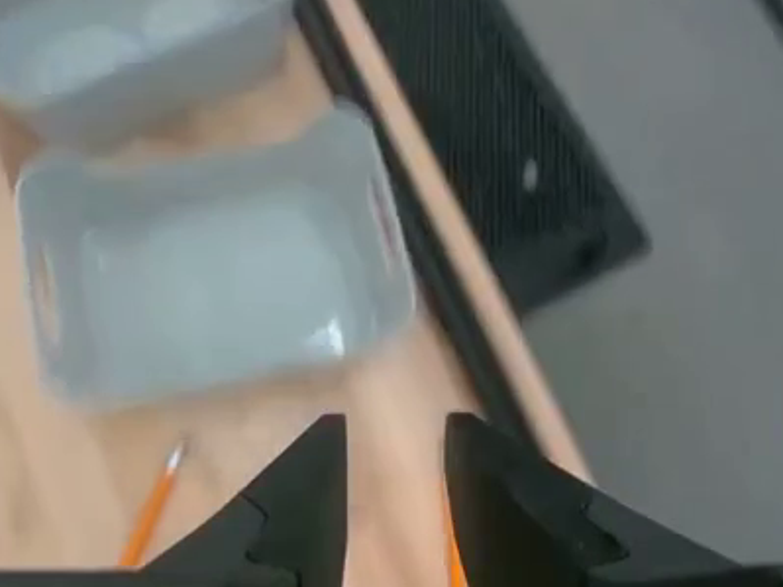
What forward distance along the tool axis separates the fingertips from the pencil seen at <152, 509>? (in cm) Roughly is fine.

about 22 cm

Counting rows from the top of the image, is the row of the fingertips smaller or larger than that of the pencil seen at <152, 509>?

smaller

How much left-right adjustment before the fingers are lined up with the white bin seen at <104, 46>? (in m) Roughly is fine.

left: 0.17 m

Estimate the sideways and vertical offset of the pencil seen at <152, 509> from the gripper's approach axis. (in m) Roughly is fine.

left: 0.12 m / down: 0.18 m

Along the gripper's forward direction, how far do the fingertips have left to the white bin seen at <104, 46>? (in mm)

about 389 mm

